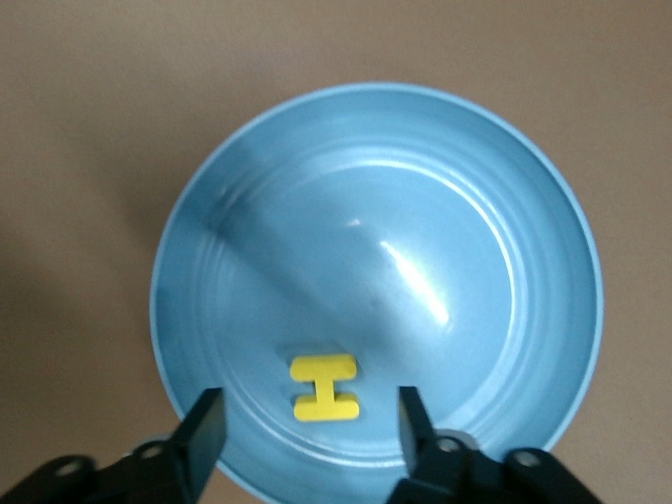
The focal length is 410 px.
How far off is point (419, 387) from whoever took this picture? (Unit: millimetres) I'd say 198 mm.
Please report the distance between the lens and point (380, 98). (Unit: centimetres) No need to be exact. It's about 17 cm away.
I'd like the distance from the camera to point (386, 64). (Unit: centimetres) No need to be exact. It's about 19 cm away.
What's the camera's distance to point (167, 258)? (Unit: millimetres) That's 176 mm.
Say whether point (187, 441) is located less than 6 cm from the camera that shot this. No
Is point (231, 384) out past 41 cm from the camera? No
